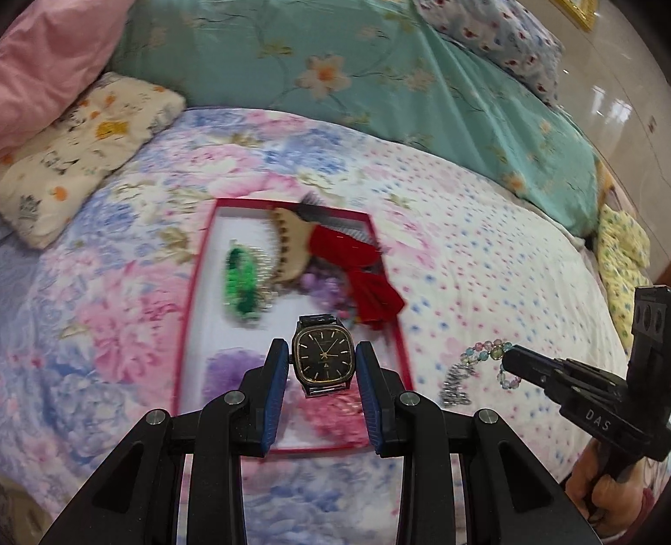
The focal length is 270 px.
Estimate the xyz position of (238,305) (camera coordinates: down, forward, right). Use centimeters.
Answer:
(3.2, 24.4, -9.3)

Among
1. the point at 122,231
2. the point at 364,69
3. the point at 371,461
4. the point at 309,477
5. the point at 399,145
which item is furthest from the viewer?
the point at 399,145

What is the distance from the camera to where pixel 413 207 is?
48.1 cm

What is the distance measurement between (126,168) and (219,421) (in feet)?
1.62

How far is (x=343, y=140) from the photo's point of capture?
49.5 cm

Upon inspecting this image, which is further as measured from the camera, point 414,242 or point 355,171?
point 355,171

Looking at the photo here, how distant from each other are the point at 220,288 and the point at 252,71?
0.45 m

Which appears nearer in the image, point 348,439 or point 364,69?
point 348,439

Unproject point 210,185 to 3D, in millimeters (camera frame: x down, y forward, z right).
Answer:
(-135, 362, -190)

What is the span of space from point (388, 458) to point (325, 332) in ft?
0.57

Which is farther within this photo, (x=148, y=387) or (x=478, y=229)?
(x=478, y=229)

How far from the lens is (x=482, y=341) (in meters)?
0.32

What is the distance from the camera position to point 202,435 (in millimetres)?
57

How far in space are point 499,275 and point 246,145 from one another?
52.4 cm

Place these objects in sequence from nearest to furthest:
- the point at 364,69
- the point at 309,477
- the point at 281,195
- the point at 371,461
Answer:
the point at 309,477, the point at 371,461, the point at 281,195, the point at 364,69

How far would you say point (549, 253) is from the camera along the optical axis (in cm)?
52.3

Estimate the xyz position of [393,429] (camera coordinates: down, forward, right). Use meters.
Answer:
(0.046, 0.068, 0.018)

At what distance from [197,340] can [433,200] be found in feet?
1.62

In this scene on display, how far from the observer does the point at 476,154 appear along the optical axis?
562mm

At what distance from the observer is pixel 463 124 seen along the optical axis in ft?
1.66

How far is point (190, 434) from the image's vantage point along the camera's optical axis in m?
0.06

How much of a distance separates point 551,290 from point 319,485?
539 millimetres

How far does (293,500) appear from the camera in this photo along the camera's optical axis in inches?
6.46
